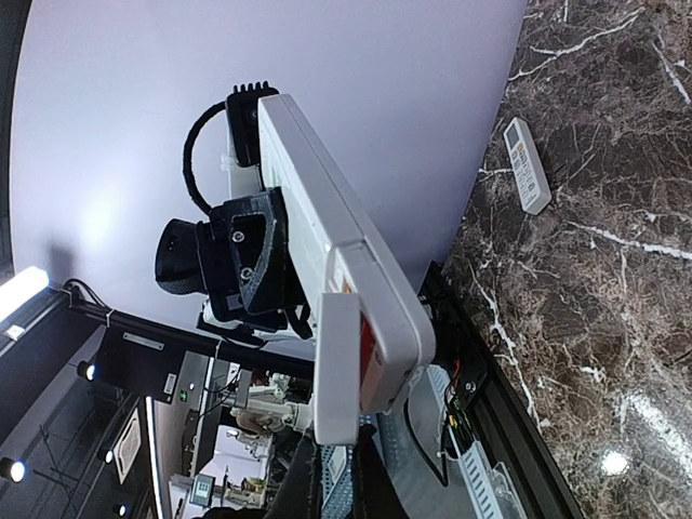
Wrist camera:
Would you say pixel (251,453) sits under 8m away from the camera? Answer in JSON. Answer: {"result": true}
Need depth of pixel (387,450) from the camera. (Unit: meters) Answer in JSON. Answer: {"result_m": 0.629}
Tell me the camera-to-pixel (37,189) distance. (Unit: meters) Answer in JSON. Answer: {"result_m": 0.595}
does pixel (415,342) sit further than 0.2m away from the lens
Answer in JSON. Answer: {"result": false}
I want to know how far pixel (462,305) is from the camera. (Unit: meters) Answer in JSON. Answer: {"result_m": 0.524}
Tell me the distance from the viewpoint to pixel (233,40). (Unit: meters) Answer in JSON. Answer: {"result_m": 0.519}
